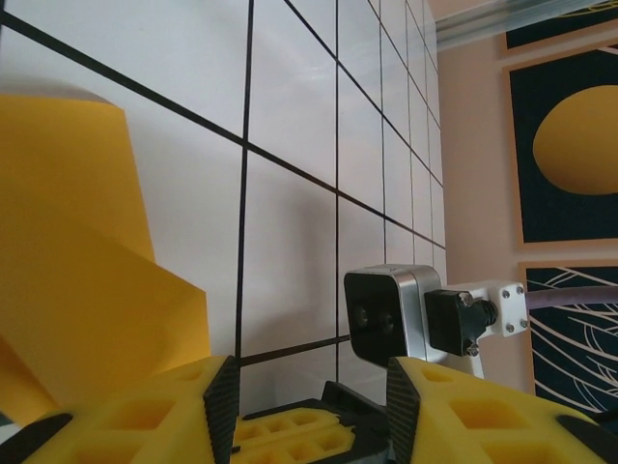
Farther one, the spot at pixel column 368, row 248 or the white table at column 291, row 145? the spot at pixel column 368, row 248
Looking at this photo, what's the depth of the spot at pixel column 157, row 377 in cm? 7.8 centimetres
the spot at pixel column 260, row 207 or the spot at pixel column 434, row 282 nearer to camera the spot at pixel column 434, row 282
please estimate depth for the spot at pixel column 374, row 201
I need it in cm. 33.0 centimetres
